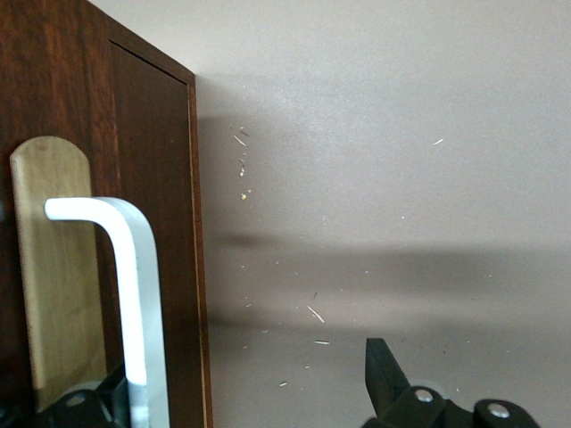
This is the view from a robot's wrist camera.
How far is the white handle from my fingertips? In centimeters, please. Tell me briefly.
Right now, the white handle is 9.1 cm from the gripper tips.

